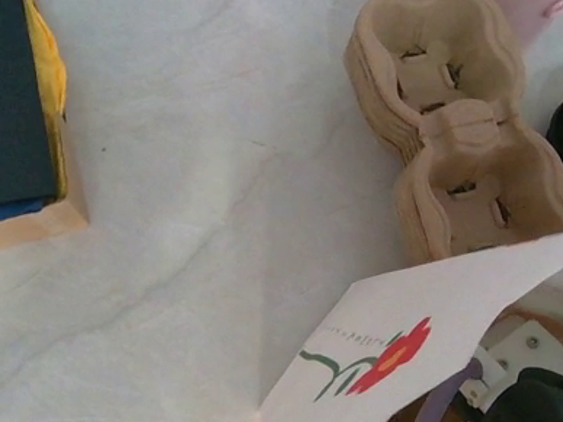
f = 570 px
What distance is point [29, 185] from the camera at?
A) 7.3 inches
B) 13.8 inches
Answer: B)
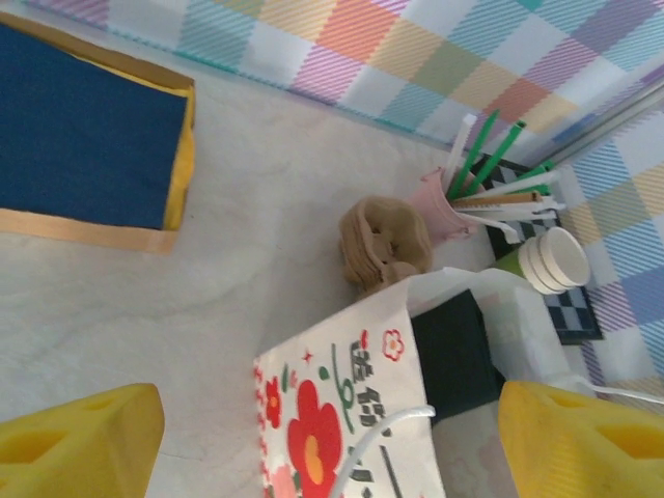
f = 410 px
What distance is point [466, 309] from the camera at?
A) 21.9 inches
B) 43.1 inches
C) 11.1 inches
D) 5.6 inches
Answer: C)
